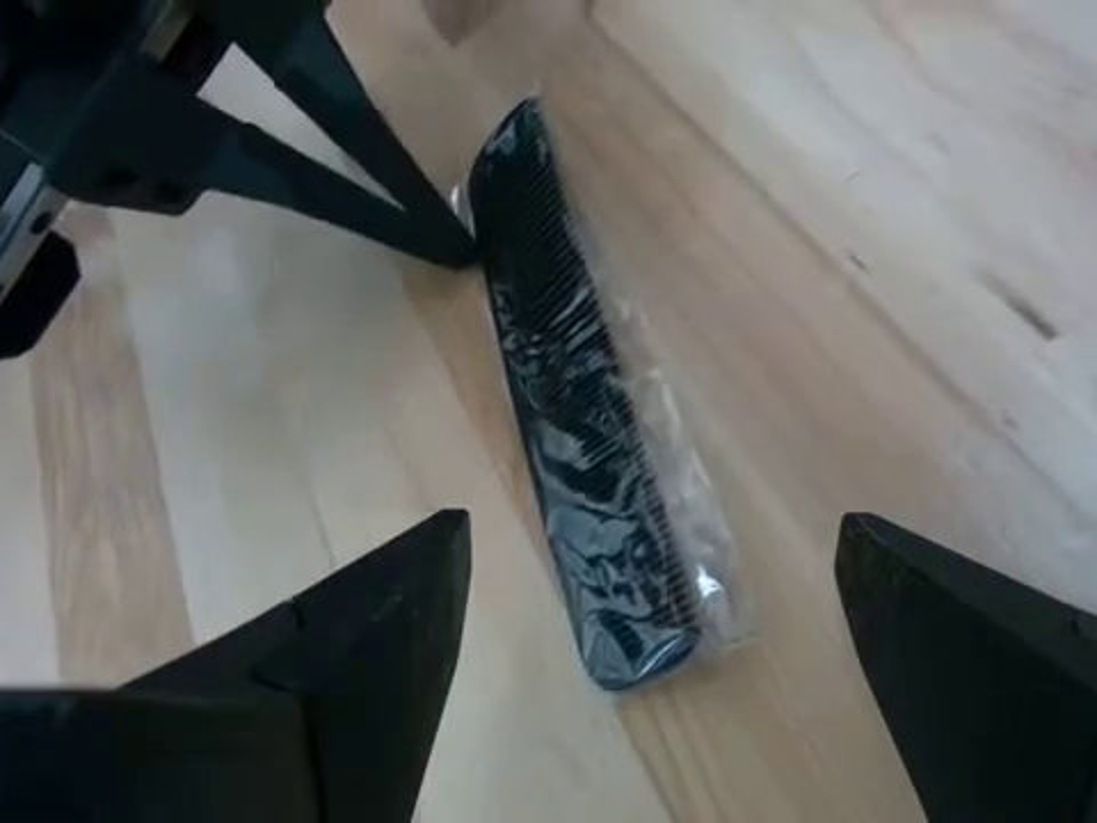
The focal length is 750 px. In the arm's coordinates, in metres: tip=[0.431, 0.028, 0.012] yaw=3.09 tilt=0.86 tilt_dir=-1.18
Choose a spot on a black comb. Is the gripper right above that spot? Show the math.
Black comb: pixel (602, 510)
Spot straight below the gripper: (709, 571)
Offset right in the picture ~ -0.019 m
Offset up in the picture ~ 0.013 m
Picture right, in the arm's axes = (cos(yaw), sin(yaw)) = (cos(3.09), sin(3.09)) = (-0.999, 0.052)
Picture up, in the arm's axes = (-sin(yaw), cos(yaw)) = (-0.052, -0.999)
Move = offset right * picture right + offset up * picture up = -0.019 * (-0.999, 0.052) + 0.013 * (-0.052, -0.999) = (0.018, -0.014) m
Goal = tip + move = (0.431, 0.028) + (0.018, -0.014) = (0.449, 0.014) m
Length of the move = sqrt(0.018**2 + (-0.014)**2) = 0.023 m
Lined up (within 0.02 m)? 0.023 >= 0.02, so no
